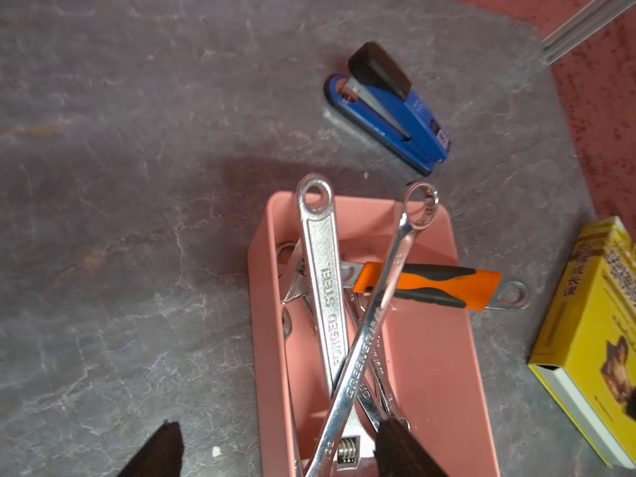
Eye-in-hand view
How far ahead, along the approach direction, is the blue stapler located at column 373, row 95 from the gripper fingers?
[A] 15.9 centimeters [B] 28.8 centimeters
B
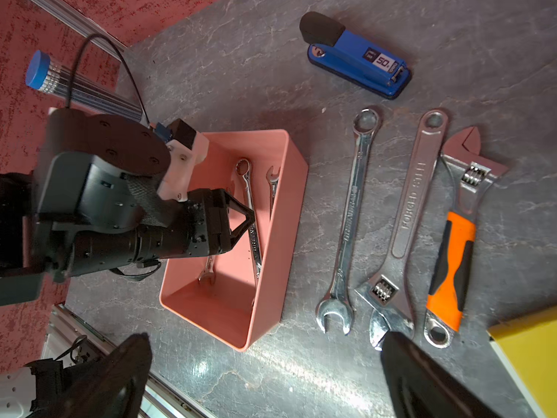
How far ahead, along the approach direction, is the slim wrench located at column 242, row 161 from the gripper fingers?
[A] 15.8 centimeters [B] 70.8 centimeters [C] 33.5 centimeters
C
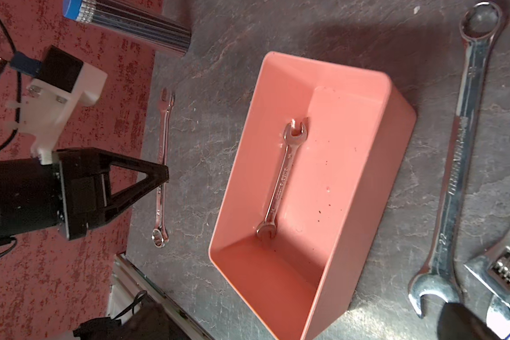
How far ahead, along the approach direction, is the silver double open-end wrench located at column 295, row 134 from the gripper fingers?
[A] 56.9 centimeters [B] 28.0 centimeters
B
